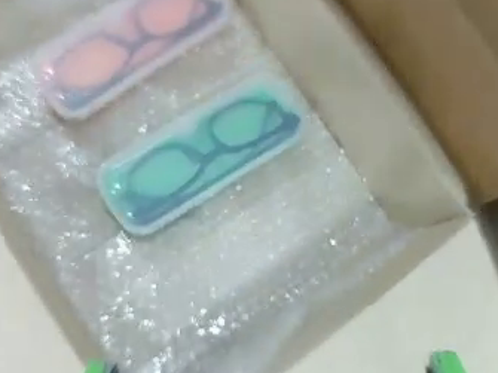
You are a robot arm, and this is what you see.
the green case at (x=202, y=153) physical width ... 6.4 cm
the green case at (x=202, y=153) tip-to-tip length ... 15.9 cm
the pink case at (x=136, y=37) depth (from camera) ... 41.4 cm
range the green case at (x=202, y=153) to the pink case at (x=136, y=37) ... 11.9 cm
